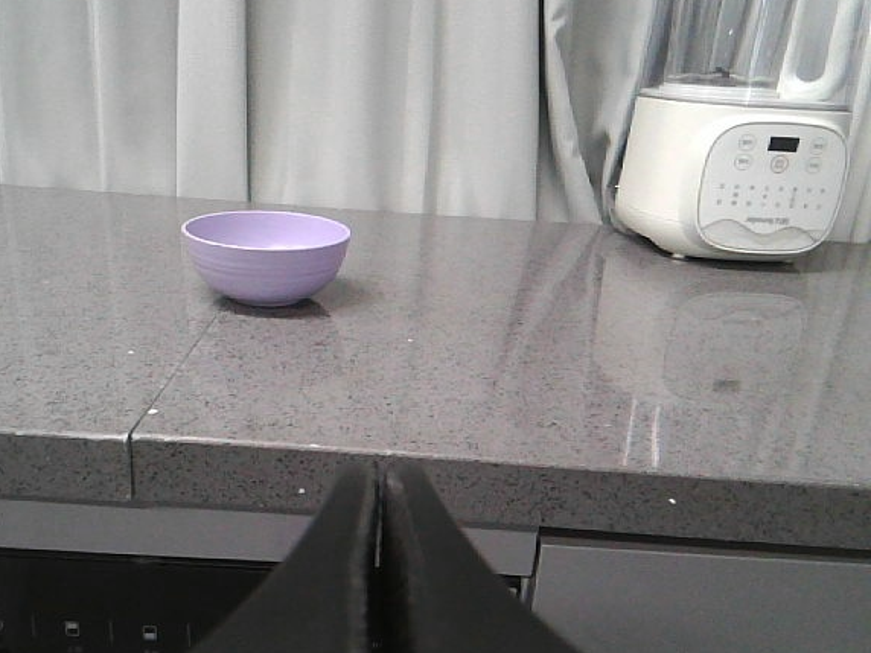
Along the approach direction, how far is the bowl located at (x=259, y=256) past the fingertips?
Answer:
0.432m
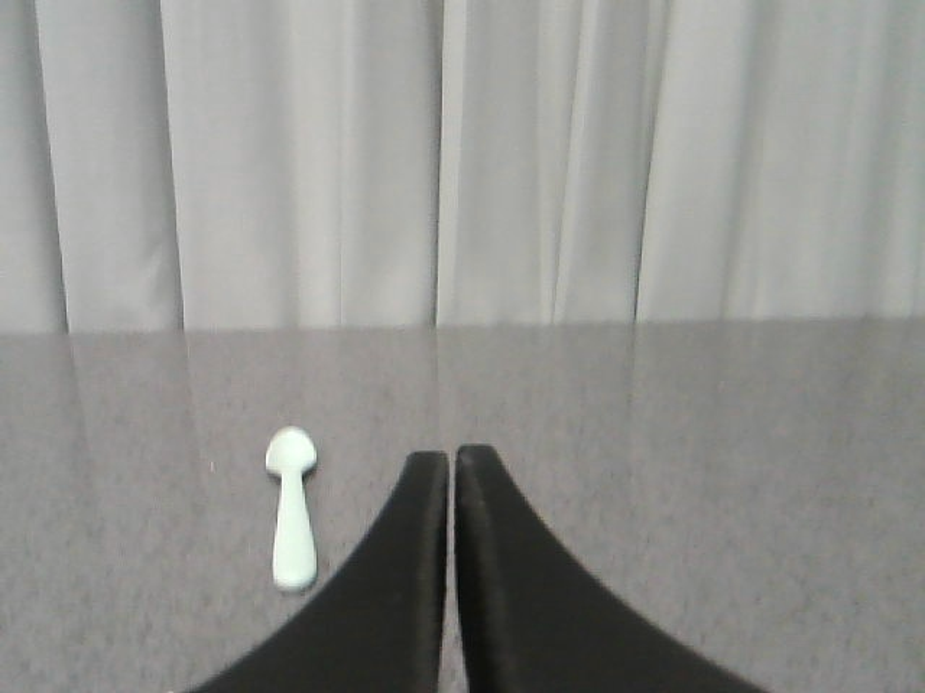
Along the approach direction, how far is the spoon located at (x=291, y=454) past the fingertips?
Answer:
0.303m
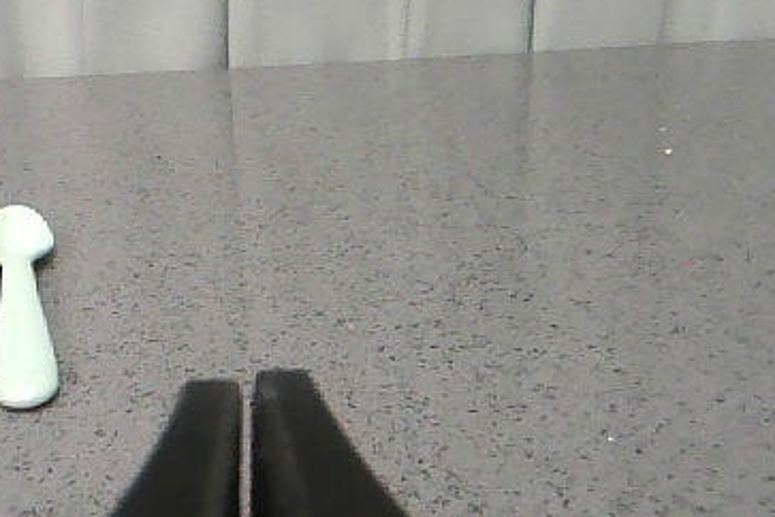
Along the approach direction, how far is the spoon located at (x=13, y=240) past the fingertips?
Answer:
0.320m
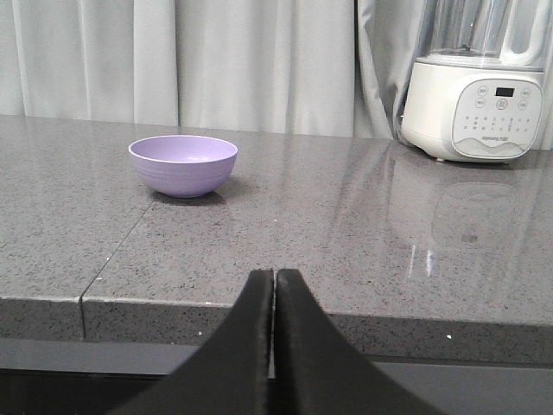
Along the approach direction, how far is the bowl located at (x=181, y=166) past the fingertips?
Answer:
0.360m
